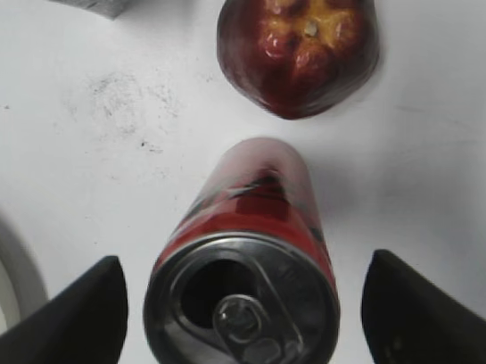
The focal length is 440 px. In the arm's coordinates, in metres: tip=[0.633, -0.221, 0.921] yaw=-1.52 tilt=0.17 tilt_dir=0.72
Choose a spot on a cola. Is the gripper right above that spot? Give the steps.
Cola: at (244, 308)
Where the gripper would land: (246, 289)
Error right in the image ≈ 0.000 m
Error up in the image ≈ -0.003 m
Image right, in the arm's axes = (cos(yaw), sin(yaw)) = (cos(-1.52), sin(-1.52)) = (0.051, -0.999)
Image up, in the arm's axes = (-sin(yaw), cos(yaw)) = (0.999, 0.051)
Move = error right · image right + error up · image up = 0.000 · (0.051, -0.999) + (-0.003) · (0.999, 0.051) = (-0.003, 0.000) m
New position = tip + move = (0.633, -0.221) + (-0.003, 0.000) = (0.630, -0.221) m
Distance to move = √((-0.003)² + 0.000²) = 0.003 m
Lined up (within 0.02 m)? 0.003 < 0.02, so yes
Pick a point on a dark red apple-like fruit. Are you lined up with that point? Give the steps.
Dark red apple-like fruit: at (298, 49)
Where the gripper would land: (246, 289)
Error right in the image ≈ 0.014 m
Error up in the image ≈ 0.064 m
Image right, in the arm's axes = (cos(yaw), sin(yaw)) = (cos(-1.52), sin(-1.52)) = (0.051, -0.999)
Image up, in the arm's axes = (-sin(yaw), cos(yaw)) = (0.999, 0.051)
Move = error right · image right + error up · image up = 0.014 · (0.051, -0.999) + 0.064 · (0.999, 0.051) = (0.065, -0.011) m
New position = tip + move = (0.633, -0.221) + (0.065, -0.011) = (0.698, -0.232) m
Distance to move = √(0.065² + (-0.011)²) = 0.066 m
Lined up (within 0.02 m)? 0.066 ≥ 0.02, so no
